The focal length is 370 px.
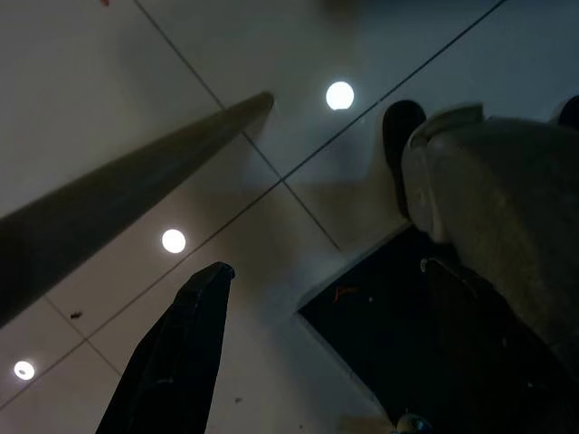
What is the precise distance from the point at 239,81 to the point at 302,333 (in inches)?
18.43

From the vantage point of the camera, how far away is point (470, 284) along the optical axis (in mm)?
87

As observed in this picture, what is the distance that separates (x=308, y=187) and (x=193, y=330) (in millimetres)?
577

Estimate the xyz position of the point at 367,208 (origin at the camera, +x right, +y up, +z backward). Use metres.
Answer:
(0.131, 0.014, -0.645)

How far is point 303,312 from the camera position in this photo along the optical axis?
0.693 metres

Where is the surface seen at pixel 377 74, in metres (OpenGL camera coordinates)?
(0.137, 0.229, -0.594)

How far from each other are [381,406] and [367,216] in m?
0.379

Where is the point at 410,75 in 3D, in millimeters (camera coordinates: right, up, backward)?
(188, 225, -588)

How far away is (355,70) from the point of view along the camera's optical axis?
60.2 cm

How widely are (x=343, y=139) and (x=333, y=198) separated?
0.103 metres

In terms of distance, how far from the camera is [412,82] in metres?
0.590

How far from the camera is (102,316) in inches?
28.27

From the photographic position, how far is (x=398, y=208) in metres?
0.641

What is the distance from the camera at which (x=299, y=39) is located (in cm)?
59.3

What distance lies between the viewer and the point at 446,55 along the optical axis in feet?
1.886

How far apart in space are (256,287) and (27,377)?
1.719 feet

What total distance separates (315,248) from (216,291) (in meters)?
0.575

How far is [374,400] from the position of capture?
71.6 cm
